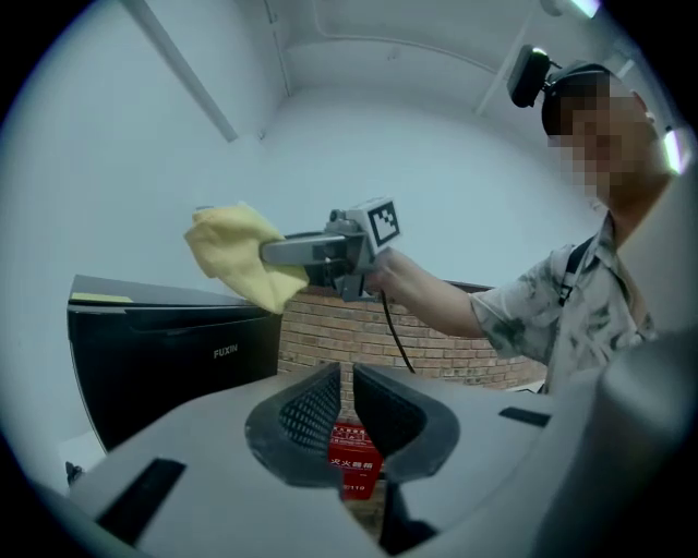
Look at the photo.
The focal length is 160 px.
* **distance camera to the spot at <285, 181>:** 886 mm
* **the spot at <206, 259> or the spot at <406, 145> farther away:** the spot at <406, 145>
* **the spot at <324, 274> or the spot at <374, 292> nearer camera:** the spot at <324, 274>
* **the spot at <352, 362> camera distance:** 889 mm
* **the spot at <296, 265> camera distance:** 209 mm
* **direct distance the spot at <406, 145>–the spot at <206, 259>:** 1269 mm
